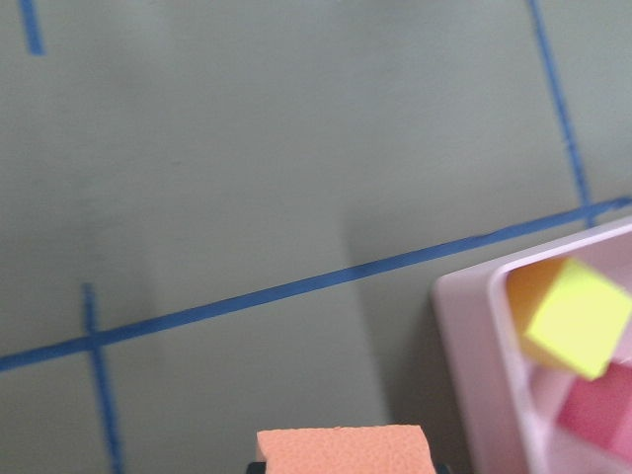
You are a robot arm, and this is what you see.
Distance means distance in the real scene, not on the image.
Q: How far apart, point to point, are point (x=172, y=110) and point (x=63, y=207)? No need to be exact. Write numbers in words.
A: Ninety-seven millimetres
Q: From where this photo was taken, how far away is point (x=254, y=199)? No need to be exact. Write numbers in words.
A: Three hundred twenty-four millimetres
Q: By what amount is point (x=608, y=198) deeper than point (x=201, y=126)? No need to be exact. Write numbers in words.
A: Fifty-seven millimetres
